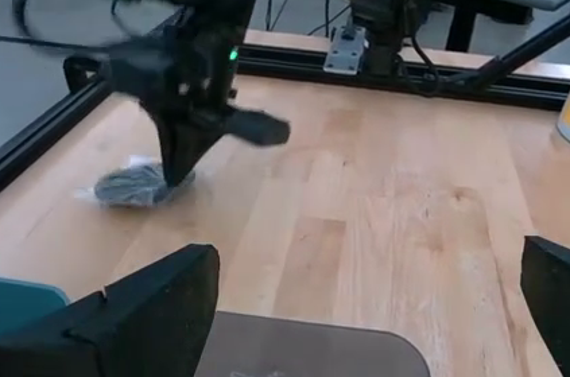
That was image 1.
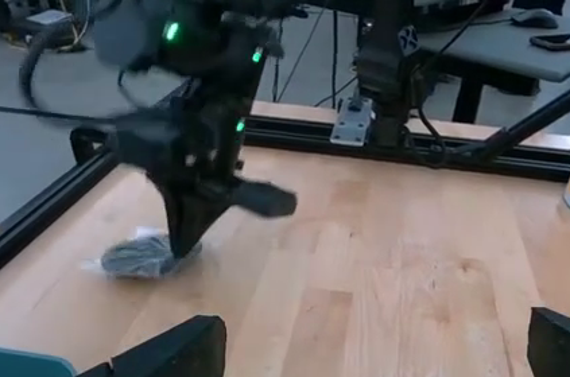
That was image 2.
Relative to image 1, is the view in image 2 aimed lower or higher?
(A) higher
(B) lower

A

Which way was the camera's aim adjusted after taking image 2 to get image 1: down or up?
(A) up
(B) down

B

